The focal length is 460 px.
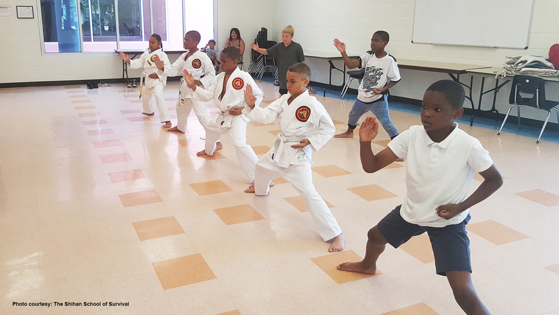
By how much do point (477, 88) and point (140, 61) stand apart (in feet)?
16.0

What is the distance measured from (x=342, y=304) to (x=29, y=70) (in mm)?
9019

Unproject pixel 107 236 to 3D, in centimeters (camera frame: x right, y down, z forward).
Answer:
(-106, 49, 283)

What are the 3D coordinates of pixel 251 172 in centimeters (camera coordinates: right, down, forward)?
(-24, 12, 385)

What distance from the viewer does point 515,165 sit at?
4531 mm

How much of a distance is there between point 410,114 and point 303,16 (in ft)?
13.8

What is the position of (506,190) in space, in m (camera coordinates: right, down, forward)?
(1.88, 0.27, 3.83)

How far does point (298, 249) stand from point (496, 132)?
433 cm

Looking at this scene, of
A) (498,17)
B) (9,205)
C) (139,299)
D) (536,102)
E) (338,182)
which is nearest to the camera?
(139,299)

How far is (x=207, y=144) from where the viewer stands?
4520 millimetres

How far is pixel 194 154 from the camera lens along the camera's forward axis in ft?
15.4

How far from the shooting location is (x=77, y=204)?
332 centimetres

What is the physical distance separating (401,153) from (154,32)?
9401mm

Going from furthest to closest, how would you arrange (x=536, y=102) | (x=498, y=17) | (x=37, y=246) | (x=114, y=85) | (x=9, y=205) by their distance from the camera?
(x=114, y=85)
(x=498, y=17)
(x=536, y=102)
(x=9, y=205)
(x=37, y=246)

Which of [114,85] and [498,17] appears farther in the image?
[114,85]

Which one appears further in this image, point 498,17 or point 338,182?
point 498,17

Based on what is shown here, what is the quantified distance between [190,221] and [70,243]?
29.2 inches

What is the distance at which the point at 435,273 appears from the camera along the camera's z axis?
8.13 ft

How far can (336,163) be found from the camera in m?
4.55

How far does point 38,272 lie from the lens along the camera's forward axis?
2.40m

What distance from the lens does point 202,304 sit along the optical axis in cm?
215

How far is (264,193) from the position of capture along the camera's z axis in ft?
11.6

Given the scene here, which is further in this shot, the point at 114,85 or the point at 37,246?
the point at 114,85
